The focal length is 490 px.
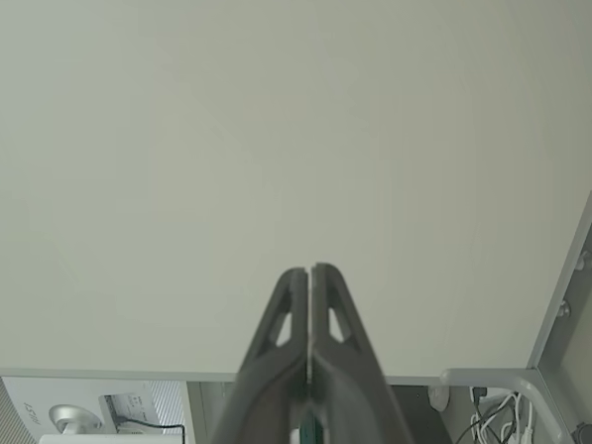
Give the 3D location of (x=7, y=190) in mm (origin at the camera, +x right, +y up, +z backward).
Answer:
(-437, 47, -743)

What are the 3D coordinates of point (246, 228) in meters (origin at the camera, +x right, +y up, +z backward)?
(-0.078, -0.011, -0.779)

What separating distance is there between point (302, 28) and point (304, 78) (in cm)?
6.4

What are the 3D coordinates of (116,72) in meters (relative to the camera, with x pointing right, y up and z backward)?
(-0.240, 0.200, -0.663)

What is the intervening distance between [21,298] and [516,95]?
863mm

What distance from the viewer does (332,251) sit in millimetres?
798

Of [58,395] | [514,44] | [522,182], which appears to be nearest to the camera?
[514,44]

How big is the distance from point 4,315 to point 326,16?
744 millimetres

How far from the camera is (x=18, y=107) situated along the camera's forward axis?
0.68 meters

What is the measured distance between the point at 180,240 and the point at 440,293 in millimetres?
454

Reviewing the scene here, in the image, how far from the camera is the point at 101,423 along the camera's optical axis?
1.30 m

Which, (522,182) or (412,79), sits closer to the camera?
(412,79)

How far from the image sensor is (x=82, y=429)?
4.258 feet

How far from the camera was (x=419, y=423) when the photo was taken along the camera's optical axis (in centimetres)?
166.8

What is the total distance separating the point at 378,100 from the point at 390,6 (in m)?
0.12

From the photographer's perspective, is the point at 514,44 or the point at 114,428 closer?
the point at 514,44

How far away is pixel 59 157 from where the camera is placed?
28.27 inches

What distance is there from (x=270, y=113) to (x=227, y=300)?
343mm

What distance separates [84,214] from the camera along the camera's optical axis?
76.5 cm

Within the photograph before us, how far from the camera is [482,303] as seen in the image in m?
0.85

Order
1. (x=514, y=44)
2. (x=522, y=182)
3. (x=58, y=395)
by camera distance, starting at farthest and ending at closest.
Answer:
(x=58, y=395) → (x=522, y=182) → (x=514, y=44)

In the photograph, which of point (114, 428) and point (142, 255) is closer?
point (142, 255)

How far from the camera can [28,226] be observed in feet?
2.54
